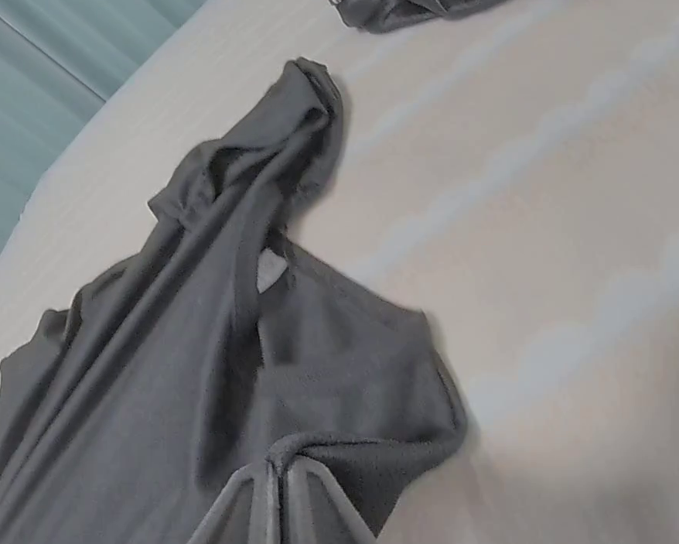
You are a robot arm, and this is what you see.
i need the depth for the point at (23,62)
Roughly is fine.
Roughly 1.13 metres from the viewpoint.
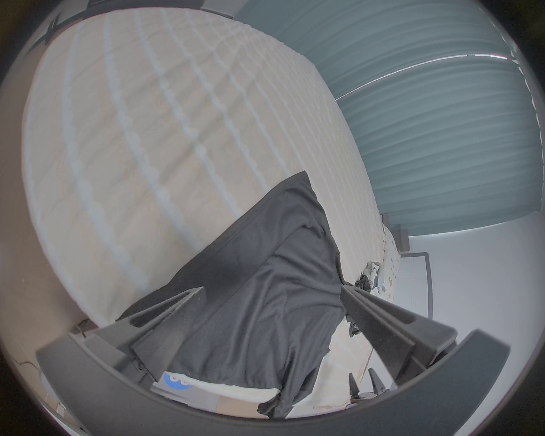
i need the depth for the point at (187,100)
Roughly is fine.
Roughly 0.17 metres from the viewpoint.
